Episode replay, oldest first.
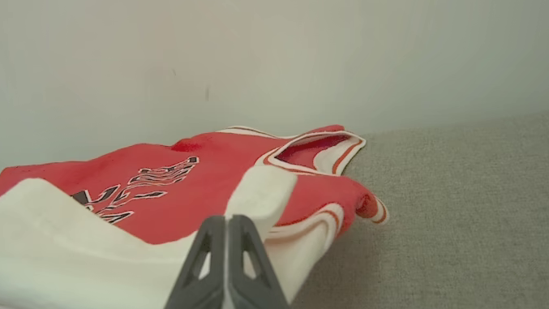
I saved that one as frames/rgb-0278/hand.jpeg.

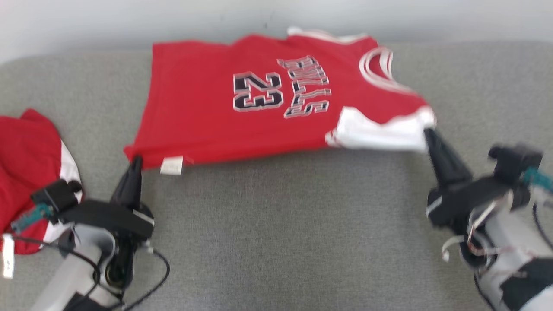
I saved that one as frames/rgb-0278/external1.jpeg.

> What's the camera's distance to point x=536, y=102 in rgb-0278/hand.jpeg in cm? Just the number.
44.2
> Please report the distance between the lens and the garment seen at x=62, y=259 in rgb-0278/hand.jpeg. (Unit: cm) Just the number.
14.1
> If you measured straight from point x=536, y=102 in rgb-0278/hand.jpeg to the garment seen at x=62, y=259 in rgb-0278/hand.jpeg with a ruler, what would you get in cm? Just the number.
47.4
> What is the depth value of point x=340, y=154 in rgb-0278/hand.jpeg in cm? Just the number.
30.4
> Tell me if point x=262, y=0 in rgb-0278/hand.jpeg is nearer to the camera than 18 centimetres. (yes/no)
No
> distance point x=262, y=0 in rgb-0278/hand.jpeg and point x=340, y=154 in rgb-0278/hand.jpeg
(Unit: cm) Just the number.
21.4
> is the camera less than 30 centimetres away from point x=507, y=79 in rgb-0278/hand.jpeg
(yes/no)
No
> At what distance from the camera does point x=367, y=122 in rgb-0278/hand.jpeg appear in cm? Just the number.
48.6
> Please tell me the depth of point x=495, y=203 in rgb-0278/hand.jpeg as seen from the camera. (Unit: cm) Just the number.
22.1
